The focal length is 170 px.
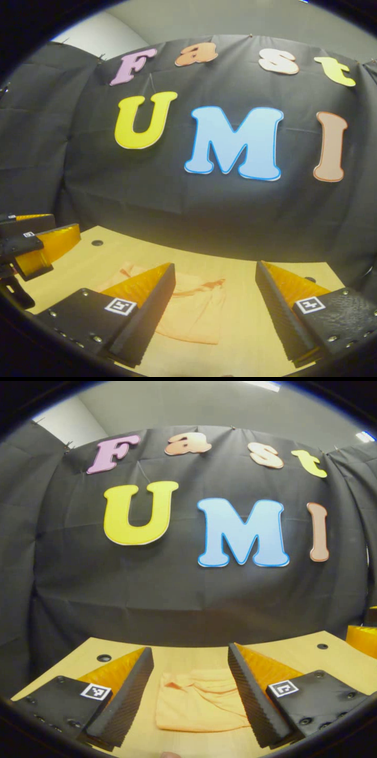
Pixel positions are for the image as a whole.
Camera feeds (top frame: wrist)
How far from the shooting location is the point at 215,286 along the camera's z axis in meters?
0.415

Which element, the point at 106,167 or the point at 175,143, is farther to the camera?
the point at 106,167

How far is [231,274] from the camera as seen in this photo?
1.558 feet

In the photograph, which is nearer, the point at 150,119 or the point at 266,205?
the point at 266,205

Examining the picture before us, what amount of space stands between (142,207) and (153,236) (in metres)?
0.148

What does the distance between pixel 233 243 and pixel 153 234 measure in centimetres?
33.5

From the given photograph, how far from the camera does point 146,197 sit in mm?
681

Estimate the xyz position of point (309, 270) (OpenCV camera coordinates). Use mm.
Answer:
(432, 350, 429)

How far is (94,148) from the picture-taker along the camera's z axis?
75.7cm

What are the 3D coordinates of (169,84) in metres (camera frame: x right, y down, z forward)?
(-0.115, -0.549, 0.642)

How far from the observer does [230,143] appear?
0.573 metres

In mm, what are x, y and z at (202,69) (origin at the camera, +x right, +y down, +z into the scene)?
(33, -633, 595)

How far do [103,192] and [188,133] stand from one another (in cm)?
50.5

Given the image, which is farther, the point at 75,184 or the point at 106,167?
the point at 75,184

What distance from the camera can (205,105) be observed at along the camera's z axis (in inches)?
23.48

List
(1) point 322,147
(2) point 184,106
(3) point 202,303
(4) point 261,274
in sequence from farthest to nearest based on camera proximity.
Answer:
(2) point 184,106
(1) point 322,147
(3) point 202,303
(4) point 261,274

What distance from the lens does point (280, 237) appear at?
0.534 meters

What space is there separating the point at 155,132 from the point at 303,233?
742mm

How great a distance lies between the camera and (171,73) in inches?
25.16

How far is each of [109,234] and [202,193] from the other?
0.480 meters

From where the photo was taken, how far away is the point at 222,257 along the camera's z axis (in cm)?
60.5

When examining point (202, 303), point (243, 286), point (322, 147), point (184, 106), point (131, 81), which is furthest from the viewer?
point (131, 81)

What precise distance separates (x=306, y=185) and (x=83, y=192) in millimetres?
1057
